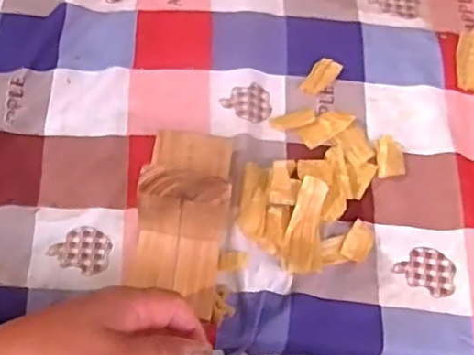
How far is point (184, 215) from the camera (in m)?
0.444
